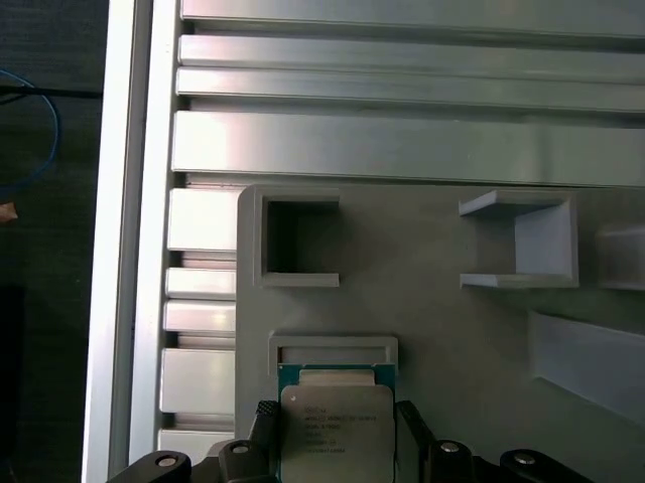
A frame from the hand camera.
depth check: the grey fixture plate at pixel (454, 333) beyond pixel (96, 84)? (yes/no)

No

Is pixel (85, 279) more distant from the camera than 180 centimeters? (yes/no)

No

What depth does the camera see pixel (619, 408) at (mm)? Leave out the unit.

138

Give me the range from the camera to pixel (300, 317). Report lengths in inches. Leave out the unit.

7.5

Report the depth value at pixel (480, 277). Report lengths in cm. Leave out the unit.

16.7

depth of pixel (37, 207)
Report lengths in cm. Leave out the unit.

103.8

